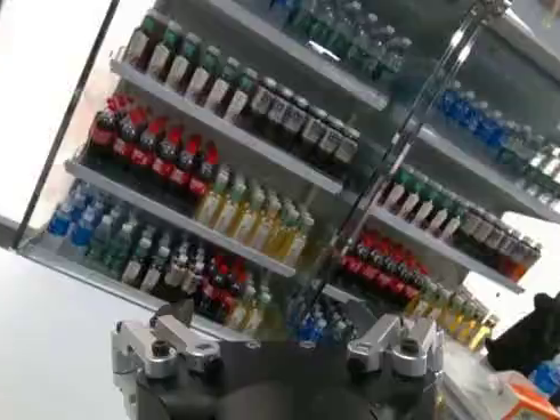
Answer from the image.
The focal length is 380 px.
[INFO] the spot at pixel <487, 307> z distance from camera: 1.75 metres
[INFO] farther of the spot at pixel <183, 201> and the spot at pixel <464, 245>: The spot at pixel <464, 245>
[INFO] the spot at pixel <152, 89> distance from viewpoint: 1.21 metres
